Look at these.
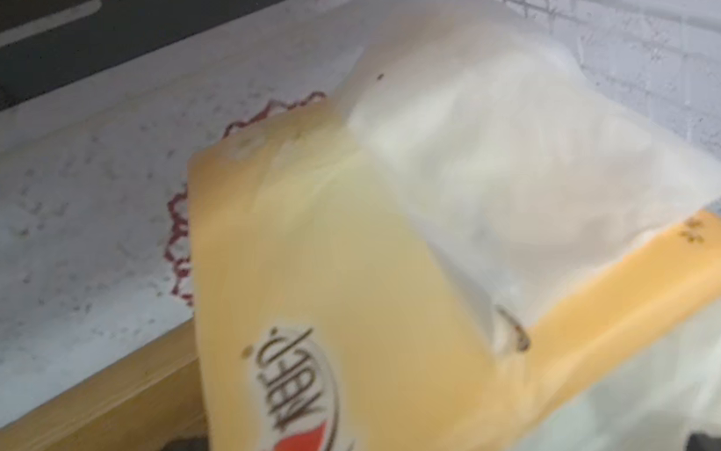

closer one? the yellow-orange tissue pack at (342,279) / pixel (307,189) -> yellow-orange tissue pack at (342,279)
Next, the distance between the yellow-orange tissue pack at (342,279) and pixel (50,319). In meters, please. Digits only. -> 0.291
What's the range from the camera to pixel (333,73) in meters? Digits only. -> 0.364
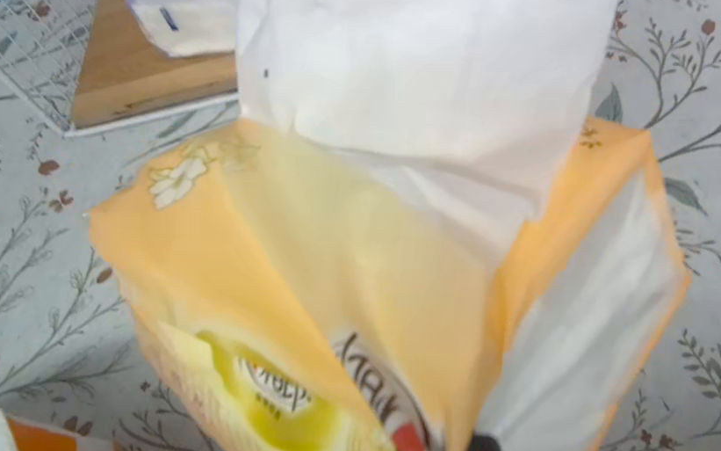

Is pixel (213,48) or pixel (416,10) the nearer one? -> pixel (416,10)
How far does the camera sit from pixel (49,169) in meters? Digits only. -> 0.346
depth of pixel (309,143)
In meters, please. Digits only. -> 0.149
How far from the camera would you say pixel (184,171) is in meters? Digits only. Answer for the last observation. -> 0.159
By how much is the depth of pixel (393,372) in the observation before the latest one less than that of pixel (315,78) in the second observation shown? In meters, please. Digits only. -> 0.043
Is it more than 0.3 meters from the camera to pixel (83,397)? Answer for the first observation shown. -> No
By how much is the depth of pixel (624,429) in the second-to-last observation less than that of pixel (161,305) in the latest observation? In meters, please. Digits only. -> 0.039
